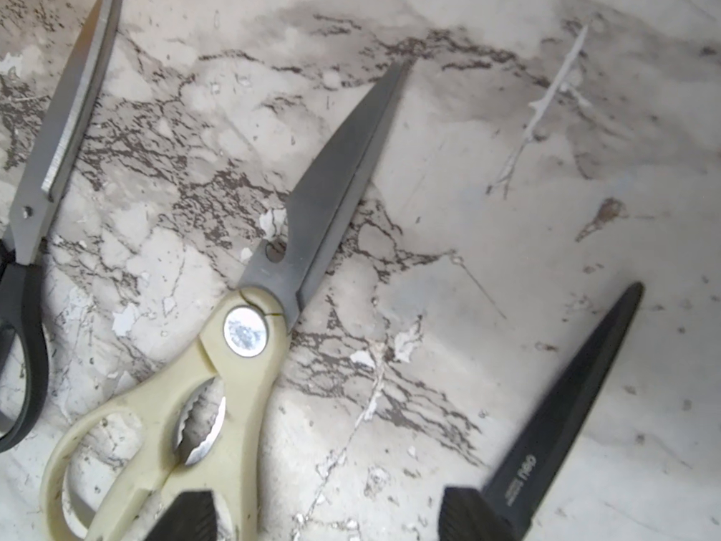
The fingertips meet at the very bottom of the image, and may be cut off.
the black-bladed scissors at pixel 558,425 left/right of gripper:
right
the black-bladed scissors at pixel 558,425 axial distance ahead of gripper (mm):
32
